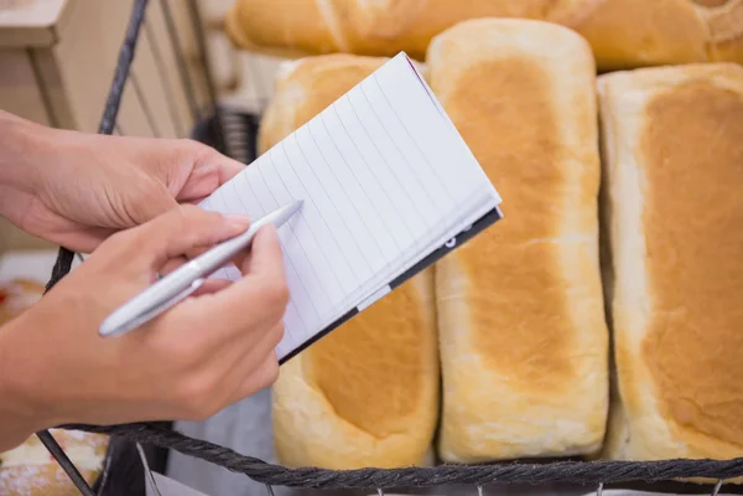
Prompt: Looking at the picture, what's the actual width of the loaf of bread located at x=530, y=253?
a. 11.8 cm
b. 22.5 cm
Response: a.

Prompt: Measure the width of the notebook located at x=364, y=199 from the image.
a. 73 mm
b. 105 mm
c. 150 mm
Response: b.

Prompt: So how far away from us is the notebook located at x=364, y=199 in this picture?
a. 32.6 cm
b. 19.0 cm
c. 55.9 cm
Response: c.

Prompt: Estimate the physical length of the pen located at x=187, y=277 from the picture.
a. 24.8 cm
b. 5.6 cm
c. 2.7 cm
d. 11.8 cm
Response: d.

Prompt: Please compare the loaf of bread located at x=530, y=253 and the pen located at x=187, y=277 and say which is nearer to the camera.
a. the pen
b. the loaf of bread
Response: a.

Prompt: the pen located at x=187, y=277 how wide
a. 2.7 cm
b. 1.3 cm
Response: b.

